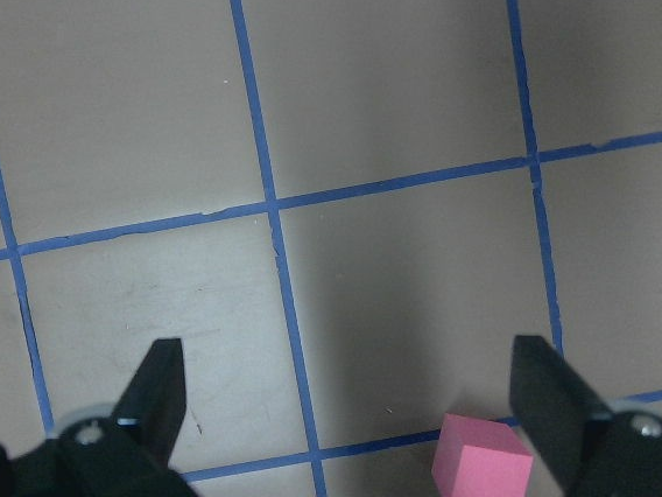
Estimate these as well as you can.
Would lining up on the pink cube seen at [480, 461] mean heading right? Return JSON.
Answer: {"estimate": true}
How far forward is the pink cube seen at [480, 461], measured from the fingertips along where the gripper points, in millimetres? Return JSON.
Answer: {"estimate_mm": 252}
